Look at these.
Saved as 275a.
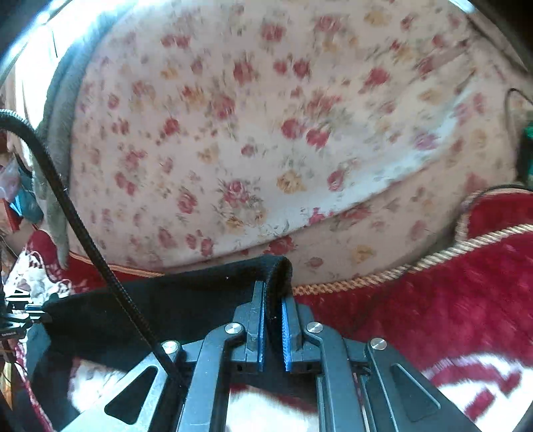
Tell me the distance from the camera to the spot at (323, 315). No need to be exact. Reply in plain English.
I'd say 210 mm.

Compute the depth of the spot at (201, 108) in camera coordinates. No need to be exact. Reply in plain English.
Roughly 218 mm from the viewpoint.

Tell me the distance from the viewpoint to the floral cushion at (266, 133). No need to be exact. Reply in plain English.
207 mm.

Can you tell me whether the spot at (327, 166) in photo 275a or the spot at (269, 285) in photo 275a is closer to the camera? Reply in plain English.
The spot at (269, 285) in photo 275a is closer to the camera.

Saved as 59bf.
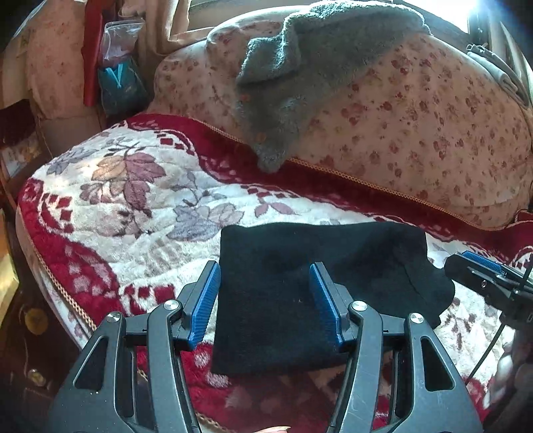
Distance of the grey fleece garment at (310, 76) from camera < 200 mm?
no

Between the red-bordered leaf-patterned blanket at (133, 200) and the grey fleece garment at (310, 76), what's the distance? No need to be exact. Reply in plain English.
Just about 457 mm.

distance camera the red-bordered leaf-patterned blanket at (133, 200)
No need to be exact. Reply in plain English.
It's 306 mm away.

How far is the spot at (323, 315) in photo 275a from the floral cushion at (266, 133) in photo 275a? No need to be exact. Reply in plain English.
211 mm

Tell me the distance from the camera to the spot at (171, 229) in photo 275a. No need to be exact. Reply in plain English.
That's 260 mm.

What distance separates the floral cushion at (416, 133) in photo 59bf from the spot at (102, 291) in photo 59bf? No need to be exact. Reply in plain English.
The distance is about 697 mm.

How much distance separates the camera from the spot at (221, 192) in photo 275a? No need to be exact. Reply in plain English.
Depth: 229 mm.

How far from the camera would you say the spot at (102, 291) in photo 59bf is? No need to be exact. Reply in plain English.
I'd estimate 207 mm.

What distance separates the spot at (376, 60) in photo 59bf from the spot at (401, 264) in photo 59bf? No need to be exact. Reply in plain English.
Around 498 mm, point to point.

